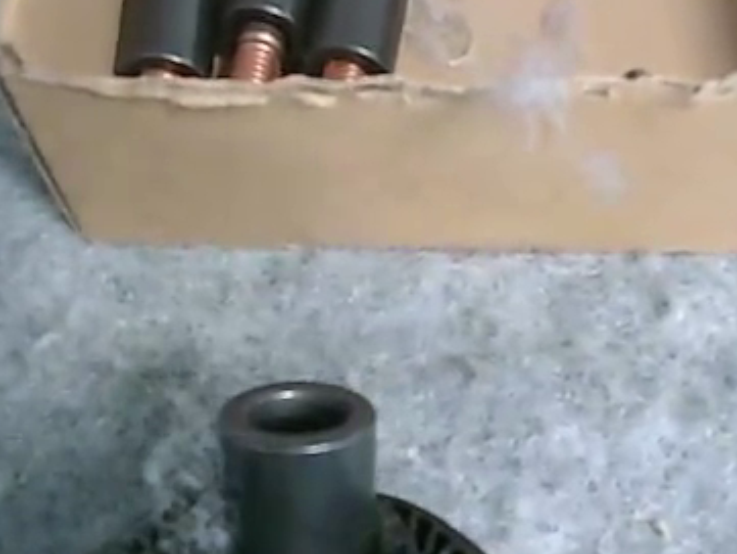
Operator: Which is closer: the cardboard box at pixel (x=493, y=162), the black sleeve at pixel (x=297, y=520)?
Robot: the black sleeve
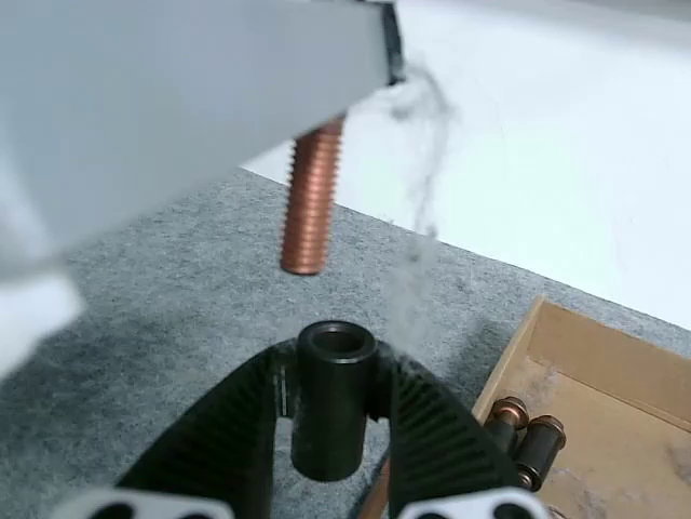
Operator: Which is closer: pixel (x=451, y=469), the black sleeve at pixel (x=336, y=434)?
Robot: pixel (x=451, y=469)
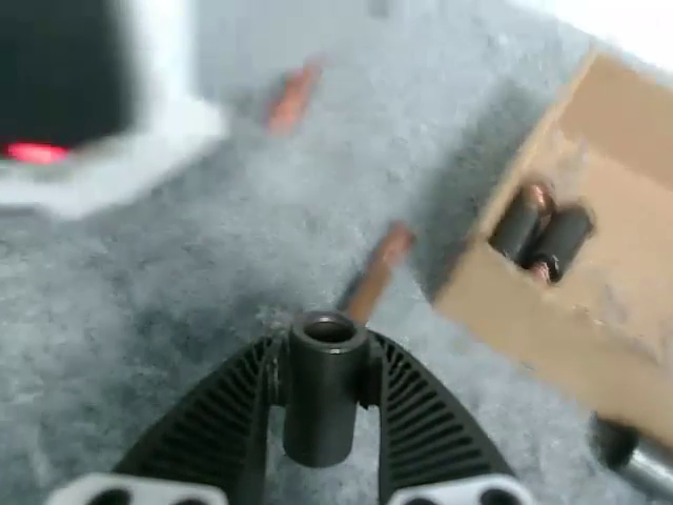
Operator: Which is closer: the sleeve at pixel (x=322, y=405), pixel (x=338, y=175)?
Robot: the sleeve at pixel (x=322, y=405)
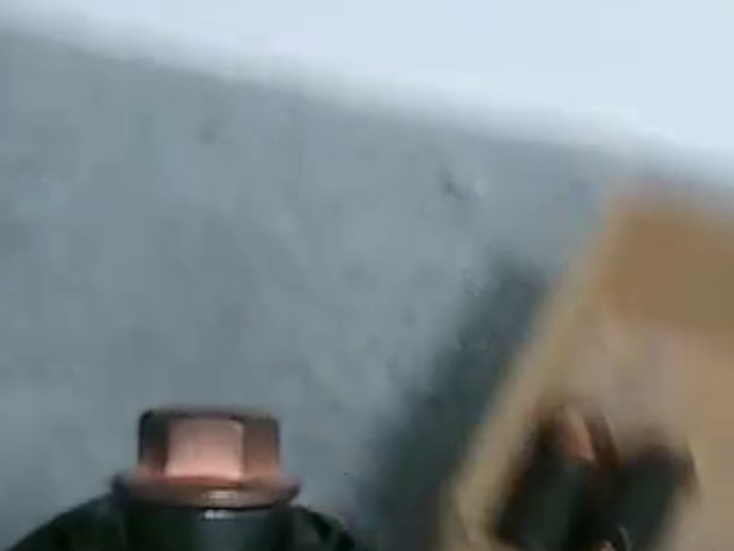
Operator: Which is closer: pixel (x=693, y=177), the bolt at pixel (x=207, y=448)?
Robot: the bolt at pixel (x=207, y=448)
